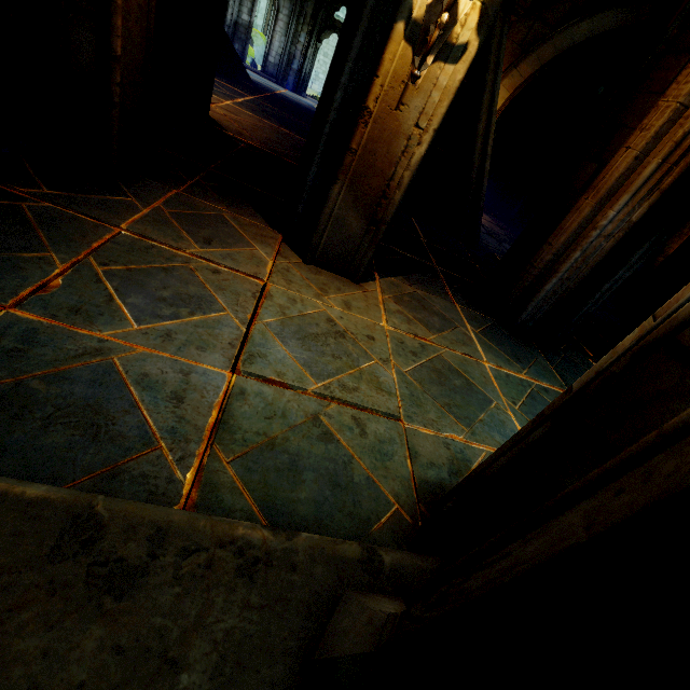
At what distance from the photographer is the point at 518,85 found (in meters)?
11.1

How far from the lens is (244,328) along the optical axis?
7.55 ft

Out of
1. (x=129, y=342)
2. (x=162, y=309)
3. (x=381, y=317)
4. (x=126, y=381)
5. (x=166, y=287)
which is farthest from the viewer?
(x=381, y=317)

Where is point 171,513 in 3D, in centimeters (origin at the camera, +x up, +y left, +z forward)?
(-51, 52, 104)

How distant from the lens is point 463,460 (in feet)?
7.25

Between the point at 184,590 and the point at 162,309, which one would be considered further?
the point at 162,309

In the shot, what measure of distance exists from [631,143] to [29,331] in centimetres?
494

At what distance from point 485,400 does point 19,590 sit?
2.81 m

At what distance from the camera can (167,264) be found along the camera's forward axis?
248cm

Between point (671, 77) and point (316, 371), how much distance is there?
4696 mm

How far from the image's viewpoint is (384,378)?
2473mm

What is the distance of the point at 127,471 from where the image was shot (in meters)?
1.36

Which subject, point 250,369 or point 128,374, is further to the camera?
point 250,369

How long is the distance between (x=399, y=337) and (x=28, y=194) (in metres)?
2.93

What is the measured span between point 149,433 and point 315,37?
20.0 m

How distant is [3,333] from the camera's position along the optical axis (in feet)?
5.16

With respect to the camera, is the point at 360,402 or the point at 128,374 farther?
the point at 360,402

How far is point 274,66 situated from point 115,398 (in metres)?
19.6

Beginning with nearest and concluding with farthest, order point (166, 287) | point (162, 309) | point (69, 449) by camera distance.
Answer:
point (69, 449), point (162, 309), point (166, 287)

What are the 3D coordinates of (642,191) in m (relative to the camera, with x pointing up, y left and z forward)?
(1.48, -2.86, 3.32)

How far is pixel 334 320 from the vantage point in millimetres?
2785

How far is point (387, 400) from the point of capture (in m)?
2.31

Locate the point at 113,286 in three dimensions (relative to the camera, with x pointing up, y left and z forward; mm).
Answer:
(358, 1407, 2100)
